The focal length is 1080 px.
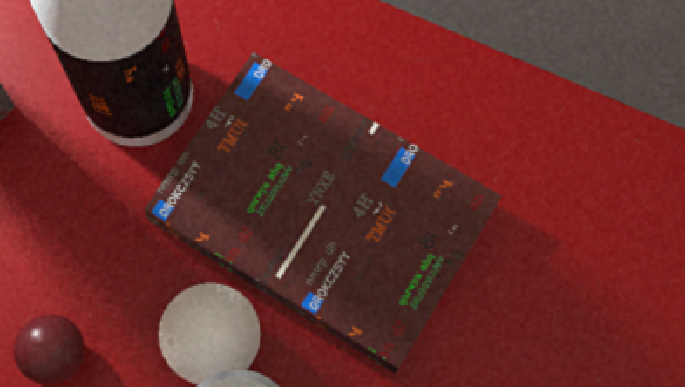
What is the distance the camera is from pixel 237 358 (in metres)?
0.580

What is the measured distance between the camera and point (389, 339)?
60.7 cm

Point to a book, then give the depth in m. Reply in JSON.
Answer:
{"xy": [323, 210], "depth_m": 0.627}

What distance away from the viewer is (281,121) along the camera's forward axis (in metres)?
0.642

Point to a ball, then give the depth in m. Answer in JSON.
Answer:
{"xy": [208, 332], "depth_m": 0.571}

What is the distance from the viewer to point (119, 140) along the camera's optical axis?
2.138 ft

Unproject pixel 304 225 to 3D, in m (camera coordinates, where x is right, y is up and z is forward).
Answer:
(-0.022, -0.019, 0.624)

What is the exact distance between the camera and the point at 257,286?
63.3 centimetres

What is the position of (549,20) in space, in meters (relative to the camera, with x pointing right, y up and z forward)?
(0.221, 0.185, 1.171)

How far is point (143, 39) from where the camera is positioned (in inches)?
20.99

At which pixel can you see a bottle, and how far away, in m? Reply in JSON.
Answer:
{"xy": [110, 16], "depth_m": 0.508}

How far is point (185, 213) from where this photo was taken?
24.52 inches

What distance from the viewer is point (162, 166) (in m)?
0.657
